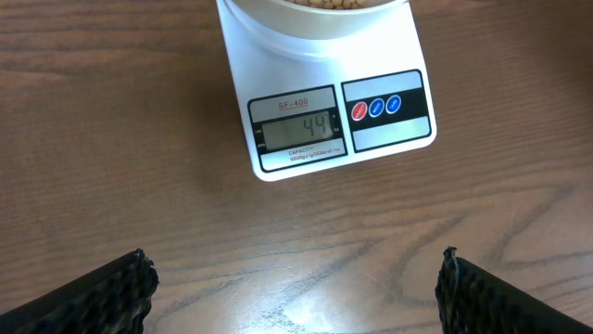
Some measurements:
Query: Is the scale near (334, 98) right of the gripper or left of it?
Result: The scale near (334, 98)? right.
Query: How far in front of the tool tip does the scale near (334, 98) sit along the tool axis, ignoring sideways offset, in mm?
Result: Looks like 158 mm.
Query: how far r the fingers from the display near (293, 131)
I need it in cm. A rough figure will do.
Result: The fingertips are 14 cm from the display near (293, 131).
